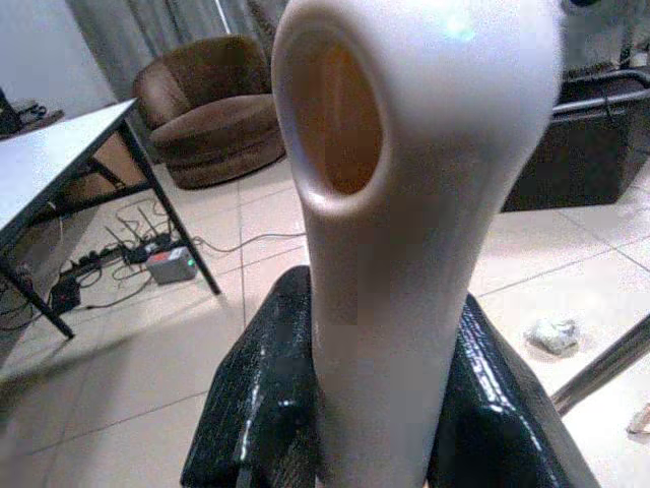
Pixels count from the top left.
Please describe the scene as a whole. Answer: A pale, rounded object with an oval opening is held between black gripper fingers in the foreground. Behind it is a room with a light tiled floor, a brown upholstered armchair and a table with a light top and dark legs. Cables and a small box lie on the floor near the table, and a crumpled pale item rests on the floor to the right.
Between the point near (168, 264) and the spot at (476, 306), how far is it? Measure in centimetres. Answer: 146.4cm
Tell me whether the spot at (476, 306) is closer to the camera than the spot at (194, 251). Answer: yep
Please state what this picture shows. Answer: The picture shows a black gripper holding a smooth, pale object with an oval opening in a room with a tiled floor.
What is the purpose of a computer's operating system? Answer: An operating system manages a computer's hardware and allows other programs to run.
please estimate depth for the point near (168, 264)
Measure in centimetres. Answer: 141.7cm
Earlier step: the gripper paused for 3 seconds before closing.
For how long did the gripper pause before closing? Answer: 3 seconds
